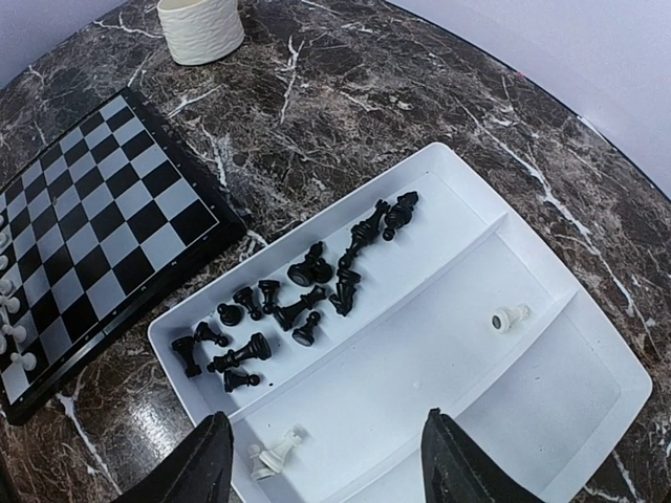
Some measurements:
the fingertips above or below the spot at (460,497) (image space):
above
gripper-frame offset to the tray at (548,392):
16.3 cm to the right, then 9.8 cm down, then 8.8 cm forward
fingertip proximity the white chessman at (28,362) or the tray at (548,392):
the tray
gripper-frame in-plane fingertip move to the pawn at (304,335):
1.5 cm to the left, then 6.3 cm down
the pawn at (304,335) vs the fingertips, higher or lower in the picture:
higher
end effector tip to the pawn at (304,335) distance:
14.0 cm
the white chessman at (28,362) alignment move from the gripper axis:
25.2 cm to the left, then 9.2 cm down
